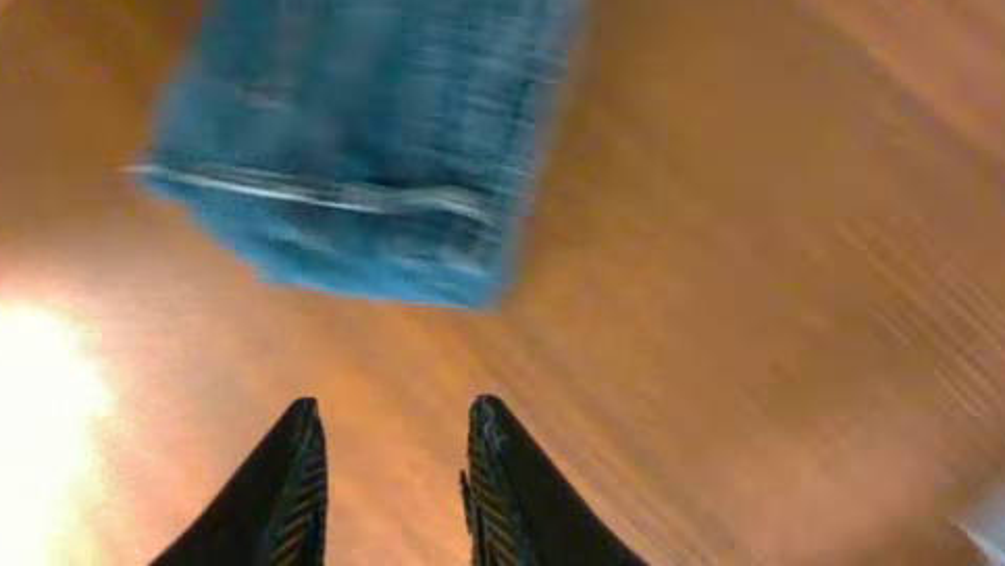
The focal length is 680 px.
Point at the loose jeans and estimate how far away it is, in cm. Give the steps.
Location: (371, 67)
Endpoints: (204, 17), (552, 109)
Apparent size = sqrt((552 - 204)^2 + (109 - 17)^2) = 360 px
Real size ≈ 20.3 cm
Distance from the camera = focal length * real size / apparent size = 680 * 20.3 / 360 = 38.3 cm
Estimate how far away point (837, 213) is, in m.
0.358
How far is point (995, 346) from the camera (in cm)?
33.7
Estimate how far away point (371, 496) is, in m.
0.382
